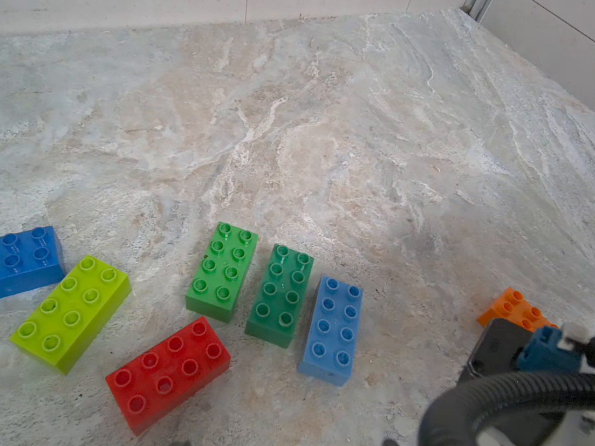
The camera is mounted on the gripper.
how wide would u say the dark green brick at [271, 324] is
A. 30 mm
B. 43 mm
A
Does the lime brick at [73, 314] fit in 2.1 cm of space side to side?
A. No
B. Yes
A
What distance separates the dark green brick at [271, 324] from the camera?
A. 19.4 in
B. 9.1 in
B
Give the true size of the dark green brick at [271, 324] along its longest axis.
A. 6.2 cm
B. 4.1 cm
A
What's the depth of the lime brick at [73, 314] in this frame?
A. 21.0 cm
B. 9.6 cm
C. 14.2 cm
A
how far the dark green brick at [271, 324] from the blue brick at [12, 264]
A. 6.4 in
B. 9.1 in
A
